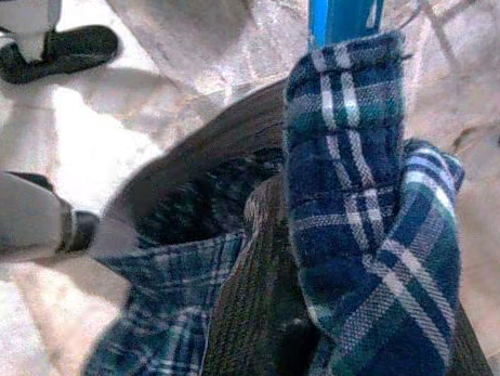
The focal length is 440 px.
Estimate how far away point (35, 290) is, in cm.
68.3
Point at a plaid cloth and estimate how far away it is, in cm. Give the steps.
Pixel: (372, 220)
Edges: (291, 235), (455, 225)
Apparent size = √((455 - 291)² + (235 - 225)²) = 164 px
Physical size ≈ 2.3 cm
Depth = focal length × physical size / apparent size = 440 × 2.3 / 164 = 6.2 cm
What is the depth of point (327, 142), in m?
0.064
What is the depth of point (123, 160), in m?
0.739
